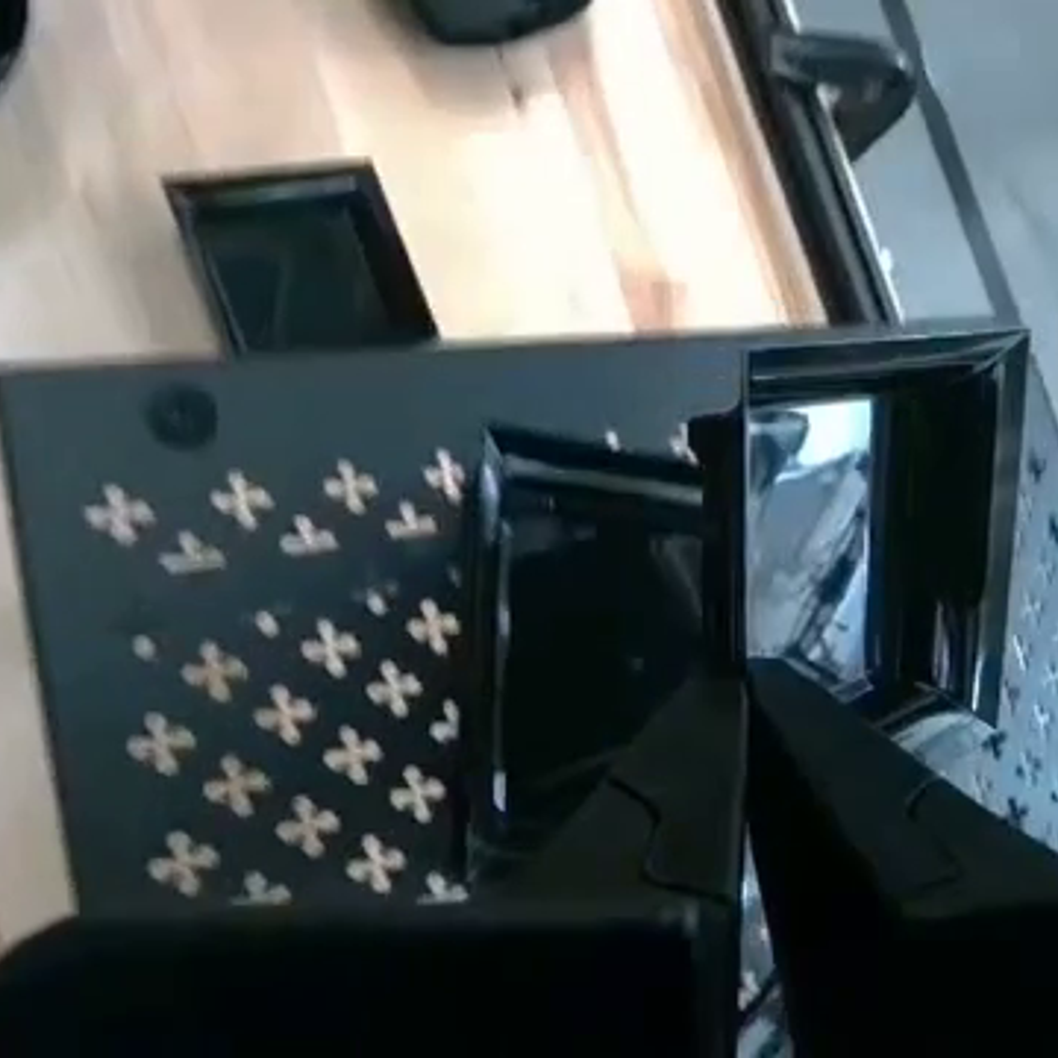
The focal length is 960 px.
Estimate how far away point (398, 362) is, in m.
0.154
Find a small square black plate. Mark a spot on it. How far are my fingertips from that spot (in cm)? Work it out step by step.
Where the fingertips would meet: pixel (754, 690), depth ≈ 10.9 cm
Small square black plate: pixel (286, 230), depth ≈ 28.3 cm
Forward = object depth - fingertip depth = 28.3 - 10.9 = 17.4 cm
Right of the fingertips ≈ -12.3 cm
Down from the fingertips ≈ -10.7 cm
Total distance = √(forward² + right² + down²) = √(17.4² + (-12.3)² + (-10.7)²) = 23.8 cm
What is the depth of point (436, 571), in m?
0.148
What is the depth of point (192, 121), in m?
0.287
